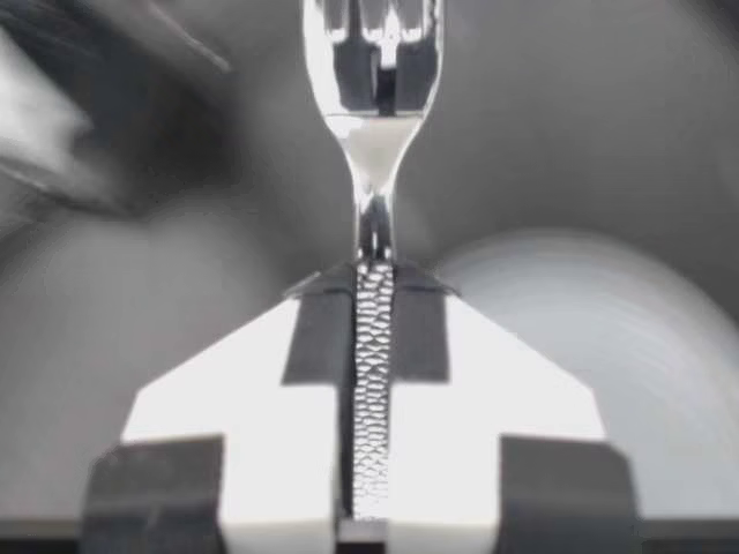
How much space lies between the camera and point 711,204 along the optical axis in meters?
0.436

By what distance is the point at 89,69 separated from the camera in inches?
22.73

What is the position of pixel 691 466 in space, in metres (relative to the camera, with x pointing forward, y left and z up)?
(0.394, -0.174, -0.096)

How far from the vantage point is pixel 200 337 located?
1.769ft

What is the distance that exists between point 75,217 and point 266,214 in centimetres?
18.3

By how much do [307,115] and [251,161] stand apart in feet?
0.184

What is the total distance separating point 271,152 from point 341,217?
0.271ft

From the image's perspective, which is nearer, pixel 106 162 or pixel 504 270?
pixel 504 270

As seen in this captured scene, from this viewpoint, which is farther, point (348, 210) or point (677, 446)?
point (348, 210)

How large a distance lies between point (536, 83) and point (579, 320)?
16.5 cm

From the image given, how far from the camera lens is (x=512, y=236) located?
474mm

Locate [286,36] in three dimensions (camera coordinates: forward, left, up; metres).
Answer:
(0.573, 0.062, 0.196)

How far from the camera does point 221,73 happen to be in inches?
23.51

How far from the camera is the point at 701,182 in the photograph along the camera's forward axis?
44.2 cm

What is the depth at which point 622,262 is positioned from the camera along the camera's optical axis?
444mm

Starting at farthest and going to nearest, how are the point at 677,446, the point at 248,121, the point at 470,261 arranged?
1. the point at 248,121
2. the point at 470,261
3. the point at 677,446

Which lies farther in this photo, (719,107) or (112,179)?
(112,179)

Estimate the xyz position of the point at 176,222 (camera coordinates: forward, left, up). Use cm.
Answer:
(57.7, 14.9, 5.1)

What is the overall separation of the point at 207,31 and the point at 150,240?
0.178 meters

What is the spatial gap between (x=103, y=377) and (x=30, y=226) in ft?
0.541

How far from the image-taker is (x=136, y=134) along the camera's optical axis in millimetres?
608

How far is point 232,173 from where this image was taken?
0.570 m

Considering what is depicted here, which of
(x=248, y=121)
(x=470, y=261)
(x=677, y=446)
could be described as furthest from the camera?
(x=248, y=121)
